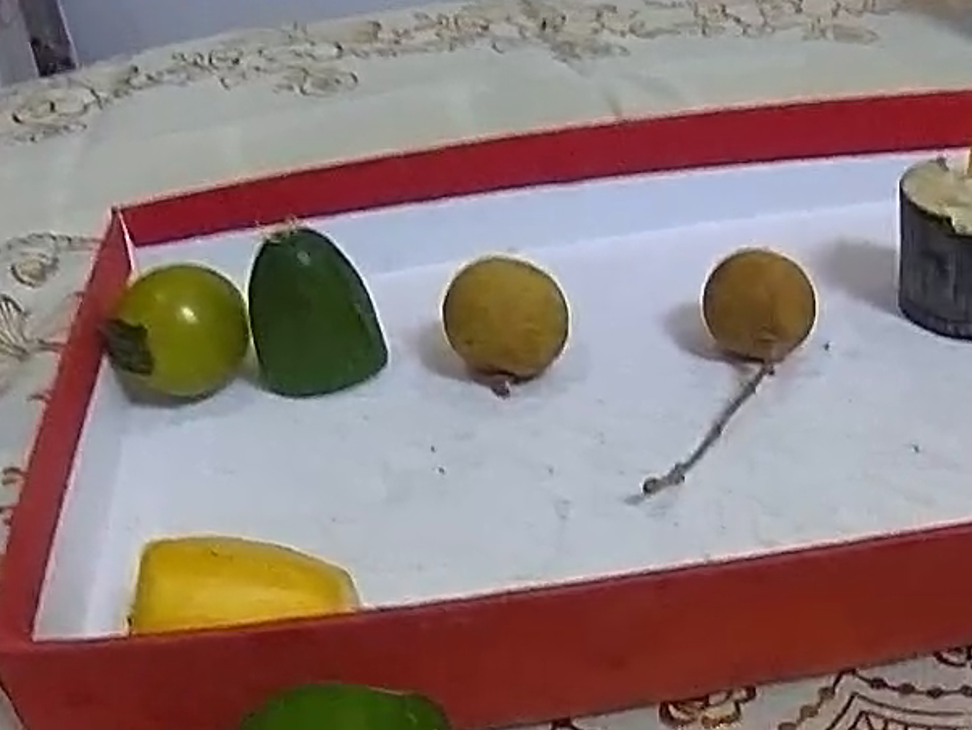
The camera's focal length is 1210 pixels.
[request] Taking the red tray at (x=748, y=656) as the fixed target, in which direction, right or left, must the small green round fruit at (x=178, y=333) travel within the frame?
[reply] right
[request] In this wrist-camera image, is the red tray at (x=748, y=656) closer to the camera than the small green round fruit at (x=178, y=333) or farther from it?
[reply] closer
[request] Image-space vertical direction needed to move the red tray at (x=748, y=656) onto the small green round fruit at (x=178, y=333): up or down?
[reply] up
[request] With the gripper fingers opening to 2.3 inches, is the small green round fruit at (x=178, y=333) too wide to fit between them? Reply YES or NO.
[reply] NO
